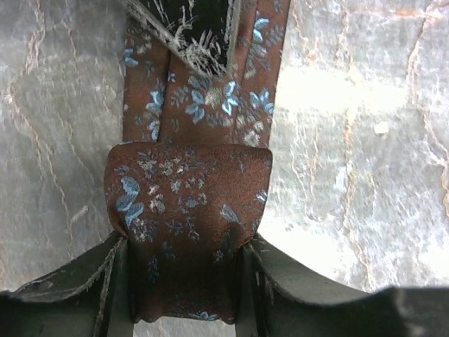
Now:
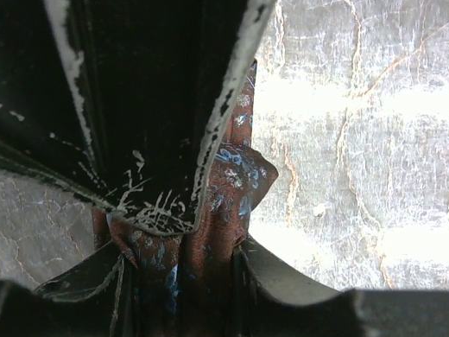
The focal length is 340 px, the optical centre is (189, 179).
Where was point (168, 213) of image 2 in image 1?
moved
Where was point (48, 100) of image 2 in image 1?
moved
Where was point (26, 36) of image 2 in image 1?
moved
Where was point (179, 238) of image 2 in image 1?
moved
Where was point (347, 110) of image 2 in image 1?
[425, 21]
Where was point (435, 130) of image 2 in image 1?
out of view
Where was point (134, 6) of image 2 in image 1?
moved
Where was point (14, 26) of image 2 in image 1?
moved
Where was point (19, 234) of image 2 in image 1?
[74, 118]
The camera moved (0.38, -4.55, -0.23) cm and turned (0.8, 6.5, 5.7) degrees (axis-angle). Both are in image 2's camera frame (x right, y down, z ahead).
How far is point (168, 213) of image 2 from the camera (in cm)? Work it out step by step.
In image 1: it moved, so can't triangulate
Depth ≈ 9.1 cm
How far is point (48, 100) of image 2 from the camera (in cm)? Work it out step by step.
In image 1: it moved, so can't triangulate
Depth ≈ 5.6 cm
